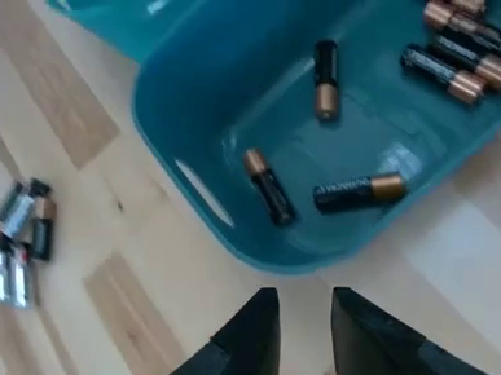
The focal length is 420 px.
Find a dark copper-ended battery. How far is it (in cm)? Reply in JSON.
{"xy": [369, 192], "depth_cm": 22.9}
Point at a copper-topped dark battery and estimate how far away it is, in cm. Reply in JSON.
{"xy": [461, 83], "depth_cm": 22.3}
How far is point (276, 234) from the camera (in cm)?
24.9
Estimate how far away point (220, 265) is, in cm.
26.6
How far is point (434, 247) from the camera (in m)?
0.226
